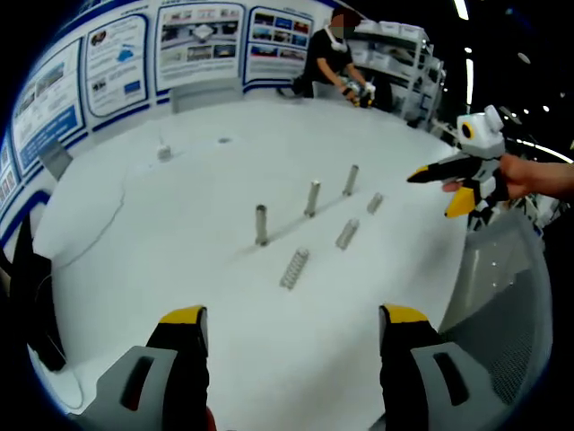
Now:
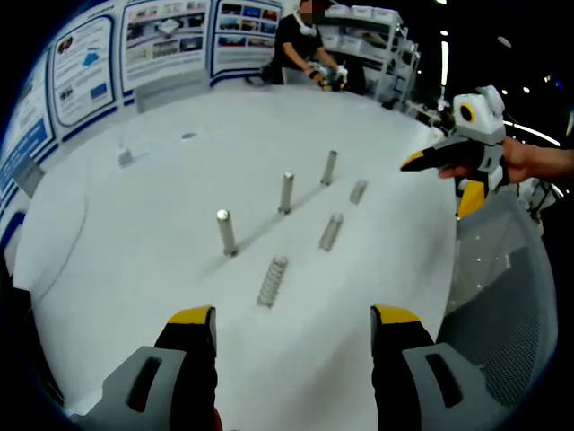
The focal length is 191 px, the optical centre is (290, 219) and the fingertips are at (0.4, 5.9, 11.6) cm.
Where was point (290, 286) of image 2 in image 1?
[309, 275]
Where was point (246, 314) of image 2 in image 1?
[269, 294]
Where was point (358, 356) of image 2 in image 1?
[367, 353]
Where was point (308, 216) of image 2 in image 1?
[329, 220]
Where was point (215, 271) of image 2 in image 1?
[245, 257]
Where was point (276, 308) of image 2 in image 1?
[295, 292]
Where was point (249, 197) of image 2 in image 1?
[280, 198]
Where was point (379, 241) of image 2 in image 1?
[389, 247]
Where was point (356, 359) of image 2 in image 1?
[365, 356]
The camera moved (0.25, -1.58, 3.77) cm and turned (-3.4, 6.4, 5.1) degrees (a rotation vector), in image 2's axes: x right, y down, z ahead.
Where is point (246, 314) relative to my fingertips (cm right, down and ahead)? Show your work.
Same point in image 1: (269, 294)
Lens distortion: too large to triangulate
Estimated depth ≈ 15.4 cm
Right of the camera ≈ -4.0 cm
Down from the camera ≈ 8.6 cm
From the fingertips = (right, down, depth) − fingertips = (-4.0, 8.6, 15.4) − (0.4, 5.9, 11.6) = (-4.4, 2.7, 3.8) cm
Would the fingertips close on that exact spot? no
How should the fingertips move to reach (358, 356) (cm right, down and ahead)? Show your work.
Same point in image 1: (367, 353)
Lens distortion: too large to triangulate
Estimated depth ≈ 13.4 cm
Right of the camera ≈ 6.3 cm
Down from the camera ≈ 12.6 cm
From the fingertips = (right, down, depth) − fingertips = (6.3, 12.6, 13.4) − (0.4, 5.9, 11.6) = (5.9, 6.7, 1.8) cm
Would the fingertips close on that exact spot? no
